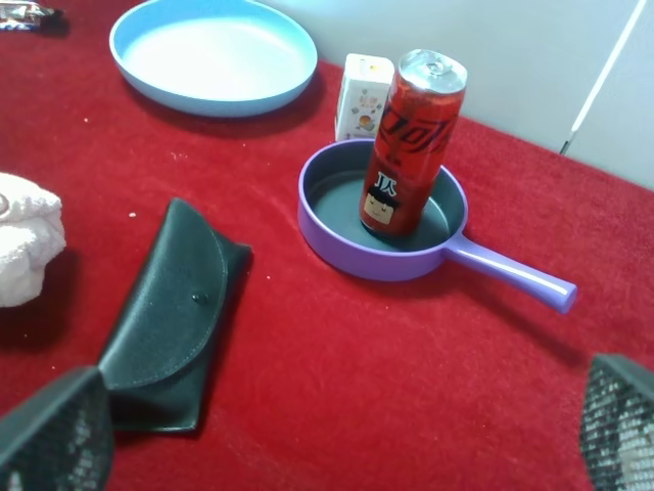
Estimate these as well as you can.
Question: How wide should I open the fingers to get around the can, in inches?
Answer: 2.1 in

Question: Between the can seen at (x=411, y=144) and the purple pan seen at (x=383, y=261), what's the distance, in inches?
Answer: 3.6 in

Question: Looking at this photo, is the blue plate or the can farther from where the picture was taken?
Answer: the blue plate

